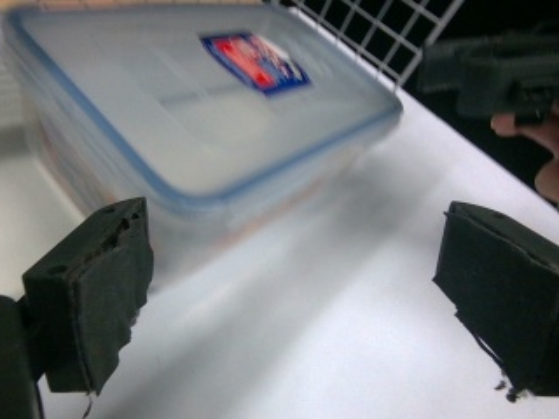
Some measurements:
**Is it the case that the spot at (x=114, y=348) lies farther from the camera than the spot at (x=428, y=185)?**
No

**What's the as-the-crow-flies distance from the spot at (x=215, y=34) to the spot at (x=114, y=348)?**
17.3 centimetres

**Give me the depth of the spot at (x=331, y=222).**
27.2 centimetres

